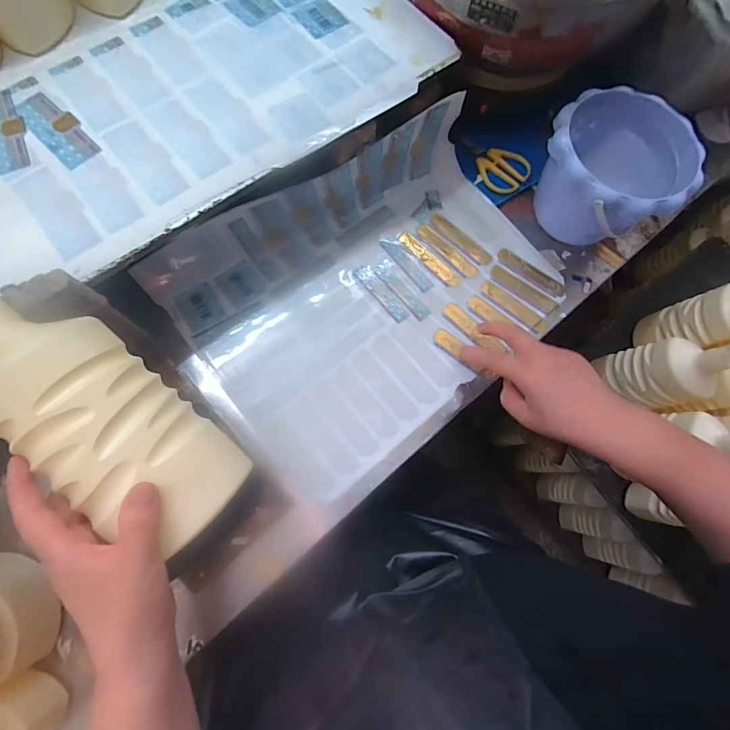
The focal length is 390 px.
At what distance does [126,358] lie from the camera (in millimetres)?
289

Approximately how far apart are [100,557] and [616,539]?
34.31 inches

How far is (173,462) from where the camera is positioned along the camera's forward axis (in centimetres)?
27.7

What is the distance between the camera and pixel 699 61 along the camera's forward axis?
465 millimetres

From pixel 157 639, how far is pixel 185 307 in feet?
1.020

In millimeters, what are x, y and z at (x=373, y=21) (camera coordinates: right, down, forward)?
(8, -353, 398)

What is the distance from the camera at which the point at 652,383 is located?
23.09 inches

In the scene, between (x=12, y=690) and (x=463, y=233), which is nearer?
(x=12, y=690)

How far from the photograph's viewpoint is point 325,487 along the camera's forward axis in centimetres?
39.6

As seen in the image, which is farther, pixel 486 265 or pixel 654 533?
pixel 654 533

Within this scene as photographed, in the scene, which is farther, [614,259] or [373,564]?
[614,259]

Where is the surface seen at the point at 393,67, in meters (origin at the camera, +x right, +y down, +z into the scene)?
(0.028, -0.293, 0.380)

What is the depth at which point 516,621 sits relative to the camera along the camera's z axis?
0.226m

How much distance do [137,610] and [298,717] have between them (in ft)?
0.399

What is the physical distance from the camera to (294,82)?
0.368 metres

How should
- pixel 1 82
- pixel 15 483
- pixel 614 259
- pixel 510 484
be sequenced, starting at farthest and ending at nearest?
pixel 510 484 > pixel 614 259 > pixel 1 82 > pixel 15 483

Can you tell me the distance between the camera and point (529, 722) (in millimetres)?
179

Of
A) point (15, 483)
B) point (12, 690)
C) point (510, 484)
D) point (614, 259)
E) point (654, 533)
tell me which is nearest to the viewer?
point (15, 483)

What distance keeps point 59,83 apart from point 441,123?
0.383 meters

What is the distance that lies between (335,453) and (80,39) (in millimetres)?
480

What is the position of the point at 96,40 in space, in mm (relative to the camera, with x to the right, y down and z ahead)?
(-263, -318, 376)

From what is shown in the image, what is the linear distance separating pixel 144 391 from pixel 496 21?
461 mm

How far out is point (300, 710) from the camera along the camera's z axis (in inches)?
9.50
